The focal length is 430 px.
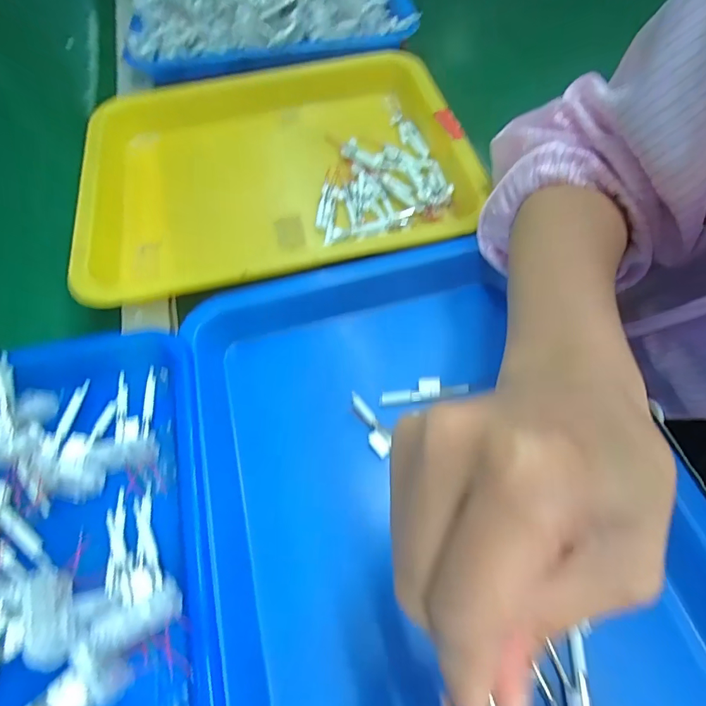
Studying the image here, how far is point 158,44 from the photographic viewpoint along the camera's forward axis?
0.458m

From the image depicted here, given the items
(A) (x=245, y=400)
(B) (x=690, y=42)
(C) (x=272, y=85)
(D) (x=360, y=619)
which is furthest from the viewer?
(C) (x=272, y=85)

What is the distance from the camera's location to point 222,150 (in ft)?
1.390

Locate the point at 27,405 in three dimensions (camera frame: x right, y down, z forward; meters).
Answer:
(-0.198, 0.032, 0.259)

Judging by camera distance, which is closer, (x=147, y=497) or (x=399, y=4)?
(x=147, y=497)

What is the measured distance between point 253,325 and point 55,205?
3.067 ft

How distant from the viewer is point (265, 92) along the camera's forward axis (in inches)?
17.24

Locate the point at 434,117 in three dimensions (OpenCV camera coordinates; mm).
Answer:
(75, -216, 390)

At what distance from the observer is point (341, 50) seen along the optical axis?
460mm

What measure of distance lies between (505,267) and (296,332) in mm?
159

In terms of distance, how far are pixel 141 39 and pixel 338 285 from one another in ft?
1.242

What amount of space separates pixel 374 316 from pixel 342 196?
0.408 ft

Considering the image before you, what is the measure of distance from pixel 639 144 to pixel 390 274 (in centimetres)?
15.7

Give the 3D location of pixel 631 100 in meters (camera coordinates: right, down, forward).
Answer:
(0.133, -0.121, 0.203)

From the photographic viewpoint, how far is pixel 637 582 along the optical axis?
4.39 inches

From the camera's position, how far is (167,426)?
273 millimetres

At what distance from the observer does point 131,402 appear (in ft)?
0.893

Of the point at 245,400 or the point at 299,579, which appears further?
the point at 245,400

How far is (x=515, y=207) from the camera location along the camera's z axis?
277 millimetres

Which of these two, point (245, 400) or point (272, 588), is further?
point (245, 400)

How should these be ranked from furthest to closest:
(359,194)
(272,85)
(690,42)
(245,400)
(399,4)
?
(399,4) > (272,85) > (359,194) > (245,400) > (690,42)

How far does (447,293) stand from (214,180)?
0.250 meters

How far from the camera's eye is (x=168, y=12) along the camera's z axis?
18.21 inches
